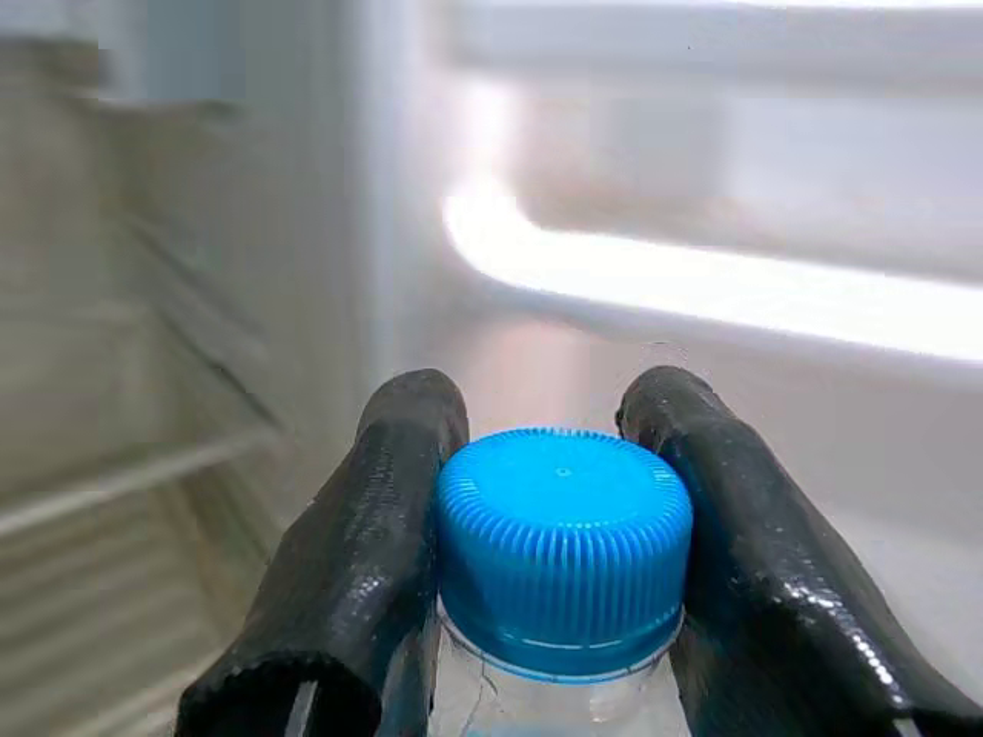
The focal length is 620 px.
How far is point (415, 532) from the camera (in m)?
0.063
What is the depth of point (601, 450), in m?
0.077
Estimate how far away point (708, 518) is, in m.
0.066
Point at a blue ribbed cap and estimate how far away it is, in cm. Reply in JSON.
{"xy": [564, 525], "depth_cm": 6.3}
